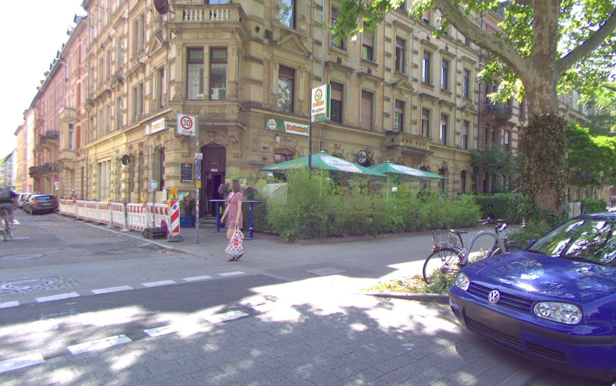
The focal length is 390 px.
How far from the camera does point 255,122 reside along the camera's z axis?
56.2 ft

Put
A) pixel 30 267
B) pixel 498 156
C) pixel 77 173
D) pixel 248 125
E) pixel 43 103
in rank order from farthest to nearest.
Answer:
pixel 43 103 → pixel 77 173 → pixel 498 156 → pixel 248 125 → pixel 30 267

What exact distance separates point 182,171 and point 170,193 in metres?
1.27

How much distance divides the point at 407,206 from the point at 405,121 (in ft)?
37.2

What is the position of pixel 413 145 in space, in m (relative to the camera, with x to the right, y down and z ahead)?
(6.31, -2.71, 23.28)

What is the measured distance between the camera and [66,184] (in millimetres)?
39894

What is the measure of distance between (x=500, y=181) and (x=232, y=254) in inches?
1069

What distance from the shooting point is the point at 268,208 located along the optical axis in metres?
13.4

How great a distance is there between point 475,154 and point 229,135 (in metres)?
21.7

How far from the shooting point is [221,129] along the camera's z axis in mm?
16975

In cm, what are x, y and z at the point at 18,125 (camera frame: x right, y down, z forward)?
(-5895, -1322, 7906)

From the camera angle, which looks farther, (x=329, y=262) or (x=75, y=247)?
(x=75, y=247)

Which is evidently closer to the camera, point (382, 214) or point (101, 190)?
point (382, 214)

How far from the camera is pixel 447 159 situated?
90.7 ft

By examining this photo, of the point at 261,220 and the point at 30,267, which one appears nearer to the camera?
the point at 30,267

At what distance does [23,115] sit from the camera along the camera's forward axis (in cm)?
7034

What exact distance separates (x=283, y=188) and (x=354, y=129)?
889 cm

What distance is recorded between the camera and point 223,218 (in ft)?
29.0

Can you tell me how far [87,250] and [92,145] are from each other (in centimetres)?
2233

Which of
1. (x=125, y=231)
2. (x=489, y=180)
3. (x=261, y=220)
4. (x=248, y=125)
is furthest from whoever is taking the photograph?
(x=489, y=180)

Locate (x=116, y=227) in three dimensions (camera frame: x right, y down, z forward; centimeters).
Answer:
(-837, 146, 1690)

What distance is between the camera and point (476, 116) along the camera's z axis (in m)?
30.5

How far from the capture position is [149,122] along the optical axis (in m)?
19.5
